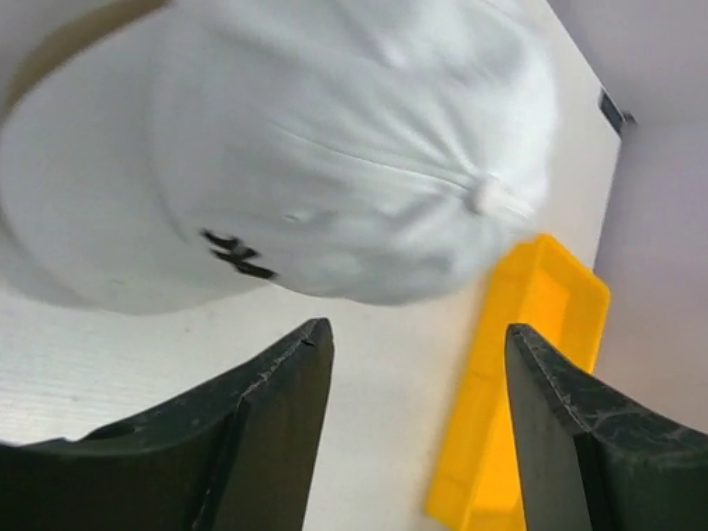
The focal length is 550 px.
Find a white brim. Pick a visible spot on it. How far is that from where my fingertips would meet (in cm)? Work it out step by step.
Where the fingertips would meet: pixel (417, 334), depth ≈ 14.9 cm
White brim: pixel (84, 210), depth ≈ 26.2 cm
Ahead = object depth − fingertip depth = 26.2 − 14.9 = 11.3 cm
Right of the fingertips ≈ -16.4 cm
Down from the fingertips ≈ -4.7 cm
Distance = √(ahead² + right² + down²) = √(11.3² + (-16.4)² + (-4.7)²) = 20.5 cm
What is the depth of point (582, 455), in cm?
7.0
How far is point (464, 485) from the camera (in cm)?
61.7
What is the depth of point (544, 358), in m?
0.112
